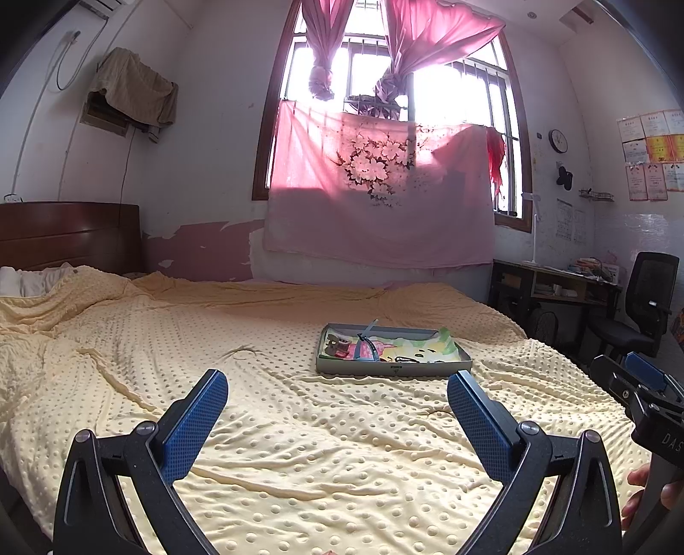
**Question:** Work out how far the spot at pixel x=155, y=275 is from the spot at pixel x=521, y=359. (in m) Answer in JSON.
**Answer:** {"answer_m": 1.64}

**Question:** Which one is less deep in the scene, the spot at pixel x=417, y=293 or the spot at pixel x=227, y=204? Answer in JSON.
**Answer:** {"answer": "spot at pixel x=417, y=293"}

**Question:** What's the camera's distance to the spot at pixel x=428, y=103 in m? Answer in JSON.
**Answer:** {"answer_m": 1.27}

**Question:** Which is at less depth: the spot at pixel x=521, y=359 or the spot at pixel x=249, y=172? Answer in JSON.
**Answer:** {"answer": "spot at pixel x=521, y=359"}

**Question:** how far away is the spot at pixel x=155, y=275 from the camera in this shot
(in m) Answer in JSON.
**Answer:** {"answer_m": 1.20}

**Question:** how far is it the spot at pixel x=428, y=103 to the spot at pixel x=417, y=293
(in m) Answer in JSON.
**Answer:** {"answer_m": 1.25}

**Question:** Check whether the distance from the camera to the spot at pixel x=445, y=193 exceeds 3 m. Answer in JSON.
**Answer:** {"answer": false}

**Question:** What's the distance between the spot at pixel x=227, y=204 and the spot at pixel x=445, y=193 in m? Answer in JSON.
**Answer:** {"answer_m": 1.27}

